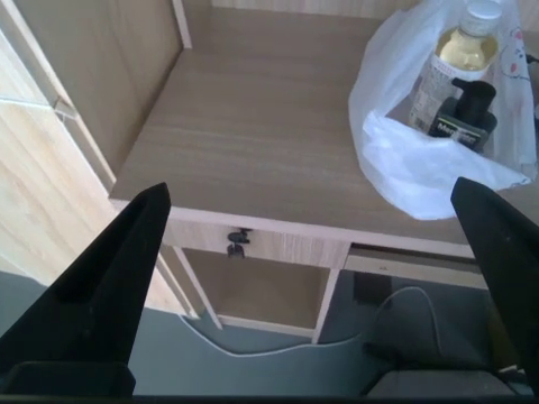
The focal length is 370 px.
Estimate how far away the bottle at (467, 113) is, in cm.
39.6
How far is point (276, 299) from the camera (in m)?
1.006
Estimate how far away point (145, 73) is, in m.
0.558
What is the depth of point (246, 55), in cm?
63.9
